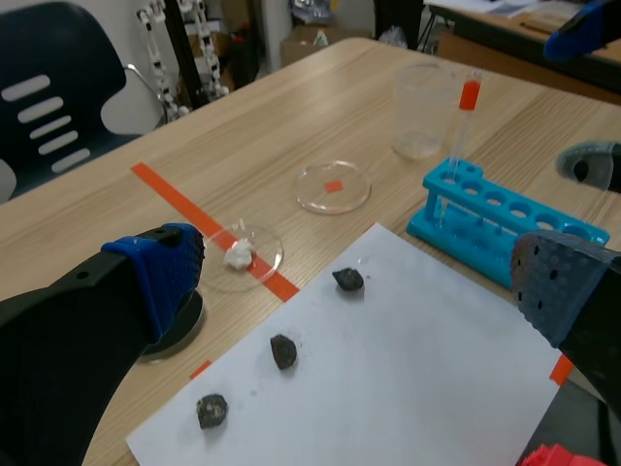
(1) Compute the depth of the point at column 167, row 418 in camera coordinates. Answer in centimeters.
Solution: Approx. 28.5cm.
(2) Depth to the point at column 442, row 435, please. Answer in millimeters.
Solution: Approx. 265mm.
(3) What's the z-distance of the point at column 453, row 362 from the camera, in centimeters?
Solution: Approx. 30.1cm.
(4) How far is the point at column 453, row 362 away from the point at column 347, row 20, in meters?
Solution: Approx. 2.392m.
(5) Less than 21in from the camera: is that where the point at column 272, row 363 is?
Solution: Yes.
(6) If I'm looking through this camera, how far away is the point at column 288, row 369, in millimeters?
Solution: Approx. 306mm.
